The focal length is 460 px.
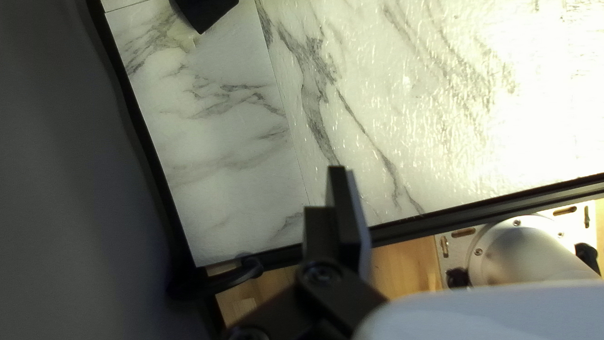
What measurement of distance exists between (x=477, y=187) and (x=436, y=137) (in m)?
0.079

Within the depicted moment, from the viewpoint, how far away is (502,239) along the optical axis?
53.6 centimetres

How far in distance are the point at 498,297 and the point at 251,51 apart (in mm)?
462

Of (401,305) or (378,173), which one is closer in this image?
(401,305)

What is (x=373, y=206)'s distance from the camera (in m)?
0.563

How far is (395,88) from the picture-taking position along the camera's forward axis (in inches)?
20.62

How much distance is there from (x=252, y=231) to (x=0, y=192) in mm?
292

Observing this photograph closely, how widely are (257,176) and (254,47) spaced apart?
0.143 meters

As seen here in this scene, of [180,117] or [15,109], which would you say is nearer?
[15,109]

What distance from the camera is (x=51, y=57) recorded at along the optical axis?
16.45 inches

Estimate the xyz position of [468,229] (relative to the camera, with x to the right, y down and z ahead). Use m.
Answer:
(0.200, 0.072, 0.578)

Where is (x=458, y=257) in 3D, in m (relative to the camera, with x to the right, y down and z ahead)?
(0.193, 0.108, 0.592)

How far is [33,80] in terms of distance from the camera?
390 millimetres

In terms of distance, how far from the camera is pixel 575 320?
77 mm

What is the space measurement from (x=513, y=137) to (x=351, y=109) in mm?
183

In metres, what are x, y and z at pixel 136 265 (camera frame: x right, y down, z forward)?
(-0.173, 0.101, 0.493)

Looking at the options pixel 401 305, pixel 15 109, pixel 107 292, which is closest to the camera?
pixel 401 305

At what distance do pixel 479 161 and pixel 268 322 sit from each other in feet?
1.629

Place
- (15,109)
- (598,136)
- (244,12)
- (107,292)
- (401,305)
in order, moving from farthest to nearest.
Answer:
(598,136)
(244,12)
(107,292)
(15,109)
(401,305)

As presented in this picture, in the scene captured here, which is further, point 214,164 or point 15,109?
point 214,164

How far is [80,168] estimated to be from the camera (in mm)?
427

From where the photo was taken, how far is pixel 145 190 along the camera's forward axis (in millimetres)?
539

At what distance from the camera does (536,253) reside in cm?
48.5
